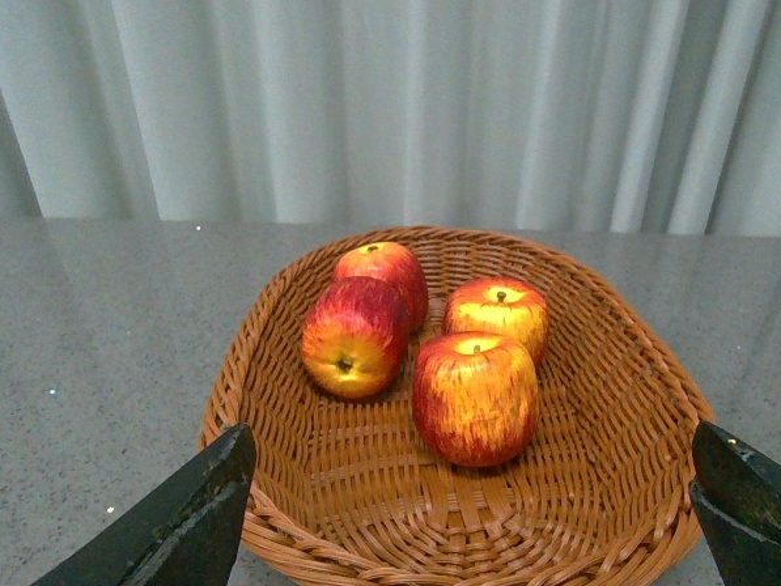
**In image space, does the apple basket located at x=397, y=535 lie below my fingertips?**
yes

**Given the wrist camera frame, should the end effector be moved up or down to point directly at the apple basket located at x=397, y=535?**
down

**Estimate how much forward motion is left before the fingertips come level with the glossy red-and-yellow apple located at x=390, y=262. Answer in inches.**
10.2

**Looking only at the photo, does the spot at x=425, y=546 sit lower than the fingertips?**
yes

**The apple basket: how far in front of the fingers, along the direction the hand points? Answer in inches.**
3.3

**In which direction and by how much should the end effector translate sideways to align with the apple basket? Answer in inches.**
left 0.7

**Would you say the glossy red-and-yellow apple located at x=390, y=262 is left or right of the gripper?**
left

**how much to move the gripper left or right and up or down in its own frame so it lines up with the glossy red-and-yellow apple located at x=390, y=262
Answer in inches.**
left 1.1, down 3.0

